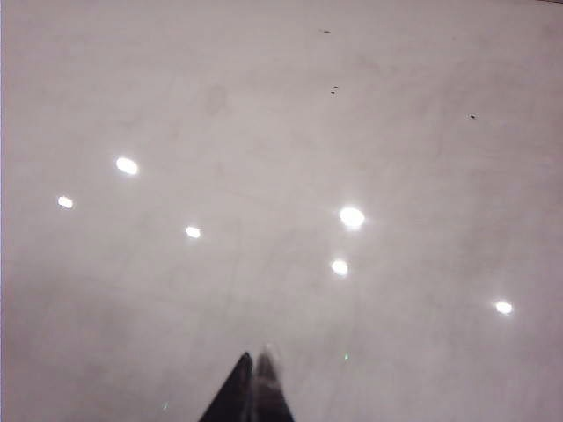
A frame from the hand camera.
In this image, the depth of the whiteboard at <265, 133> is roughly 34 centimeters.
Looking through the camera, point <84, 163> is about 34 centimeters away.
From the viewpoint, point <106, 98> is farther than point <217, 358> by approximately 9 centimeters.
The distance between the lens and point <387, 398> is 26 centimeters.
From where the picture was taken, point <216, 167> is about 33 centimeters away.
Point <229, 102> appears at a camera distance of 36 centimeters.
In the real scene, point <387, 398> and the whiteboard at <265, 133> are separated by 22 centimeters, point to point.
